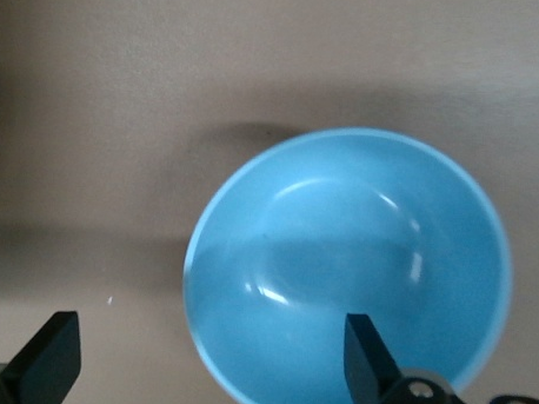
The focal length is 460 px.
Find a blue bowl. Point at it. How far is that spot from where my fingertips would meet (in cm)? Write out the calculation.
Where the fingertips would meet: pixel (211, 341), depth ~ 16.4 cm
Blue bowl: pixel (345, 222), depth ~ 22.5 cm
Forward = object depth - fingertip depth = 22.5 - 16.4 = 6.1 cm
Right of the fingertips ~ 6.2 cm
Down from the fingertips ~ -3.6 cm
Straight-line distance = sqrt(forward**2 + right**2 + down**2) = sqrt(6.1**2 + 6.2**2 + (-3.6)**2) = 9.4 cm
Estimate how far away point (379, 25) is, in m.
0.22
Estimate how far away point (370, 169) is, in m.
0.21
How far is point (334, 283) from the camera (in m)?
0.23
